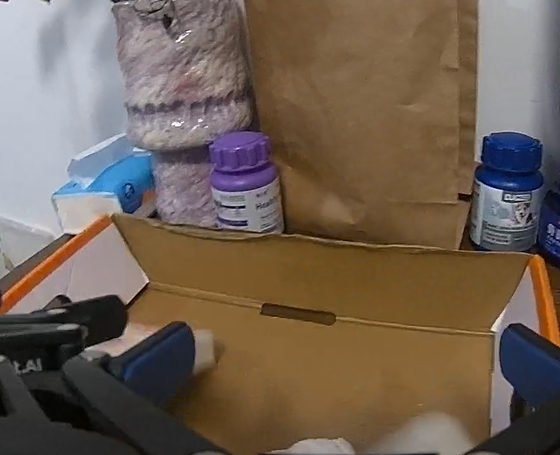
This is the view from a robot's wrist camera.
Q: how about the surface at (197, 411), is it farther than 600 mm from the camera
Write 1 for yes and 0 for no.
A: 0
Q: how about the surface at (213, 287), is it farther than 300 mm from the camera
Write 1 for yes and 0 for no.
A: 1
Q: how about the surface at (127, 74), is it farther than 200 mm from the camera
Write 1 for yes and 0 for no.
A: 1
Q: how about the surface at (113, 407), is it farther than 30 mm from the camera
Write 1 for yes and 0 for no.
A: 1
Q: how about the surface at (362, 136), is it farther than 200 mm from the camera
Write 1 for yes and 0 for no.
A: 1
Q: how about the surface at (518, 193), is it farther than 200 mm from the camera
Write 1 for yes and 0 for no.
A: 1
